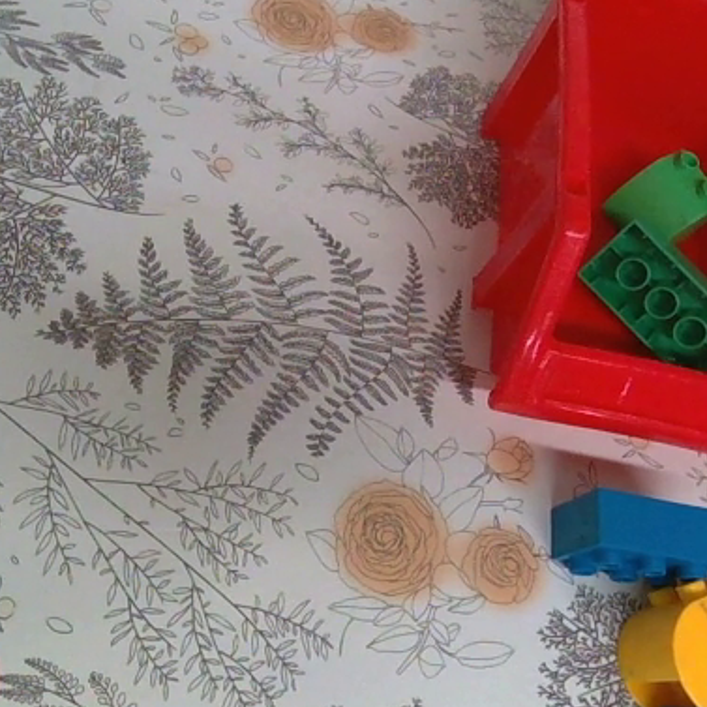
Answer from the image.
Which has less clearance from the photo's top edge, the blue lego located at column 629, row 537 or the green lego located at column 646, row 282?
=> The green lego
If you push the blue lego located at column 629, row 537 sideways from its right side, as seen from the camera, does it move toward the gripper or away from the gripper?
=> Toward the gripper
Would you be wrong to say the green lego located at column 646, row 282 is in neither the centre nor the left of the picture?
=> No
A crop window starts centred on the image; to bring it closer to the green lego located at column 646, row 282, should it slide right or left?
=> Right
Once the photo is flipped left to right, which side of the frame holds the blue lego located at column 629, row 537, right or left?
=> Left
